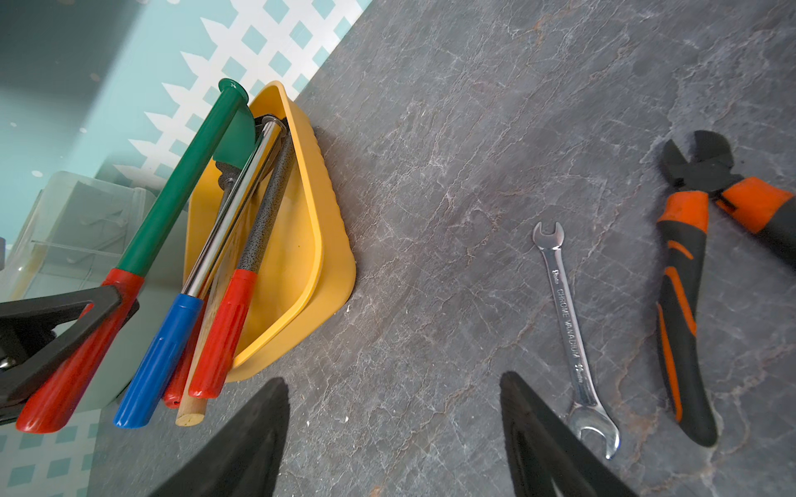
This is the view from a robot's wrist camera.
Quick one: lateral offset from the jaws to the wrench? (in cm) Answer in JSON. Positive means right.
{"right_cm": 11.5}
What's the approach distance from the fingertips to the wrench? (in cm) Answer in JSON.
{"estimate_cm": 7.9}
